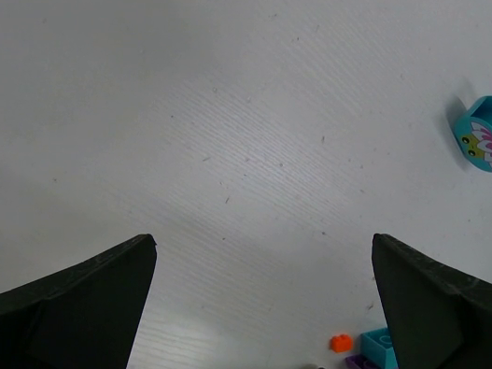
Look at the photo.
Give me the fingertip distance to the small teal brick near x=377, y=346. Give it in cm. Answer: Measured at the fingertips, my distance to the small teal brick near x=377, y=346 is 20.6 cm.
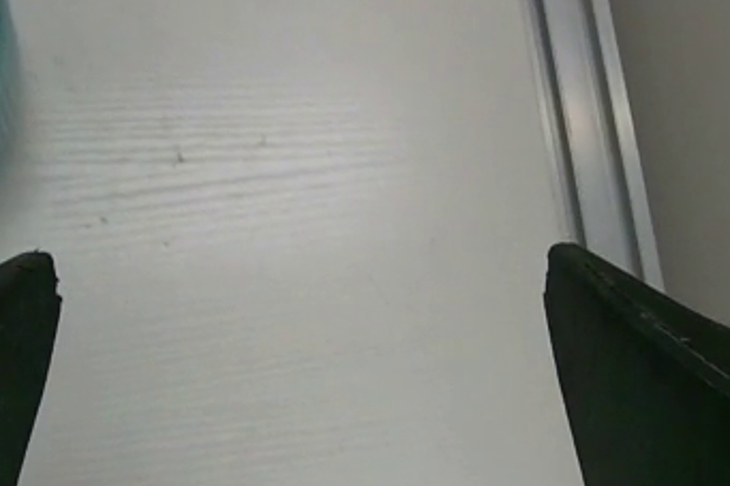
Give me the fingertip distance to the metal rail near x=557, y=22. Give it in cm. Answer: Measured at the fingertips, my distance to the metal rail near x=557, y=22 is 32.6 cm.
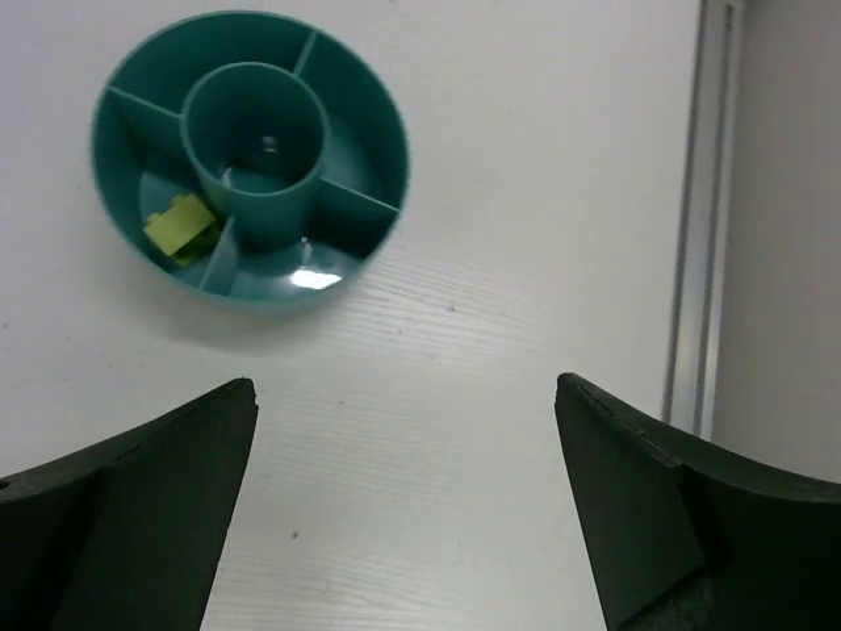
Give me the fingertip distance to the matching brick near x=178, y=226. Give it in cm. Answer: Measured at the fingertips, my distance to the matching brick near x=178, y=226 is 18.3 cm.
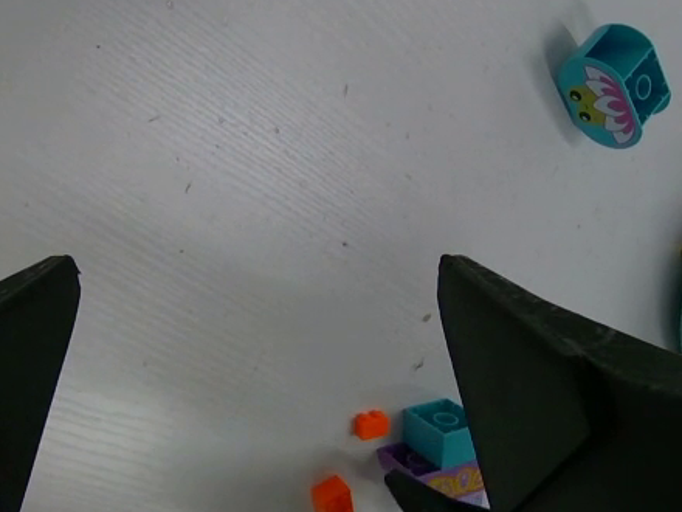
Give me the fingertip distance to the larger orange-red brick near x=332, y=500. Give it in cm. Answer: Measured at the fingertips, my distance to the larger orange-red brick near x=332, y=500 is 20.0 cm.
